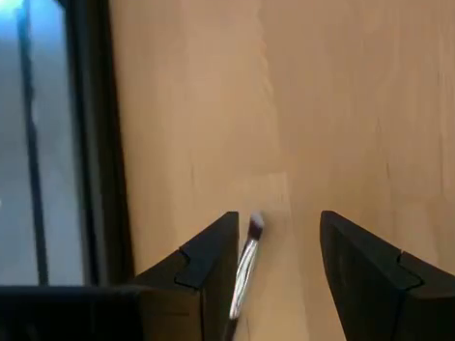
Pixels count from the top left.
Project the fingertip-to-brush at pixel 256,221 vector onto the approach axis: how long is it?
A. 6 centimeters
B. 11 centimeters
Answer: A
Determine whether the gripper is lined up with the brush at pixel 256,221 to a tolerance of 2 centimeters.
A. No
B. Yes
Answer: A
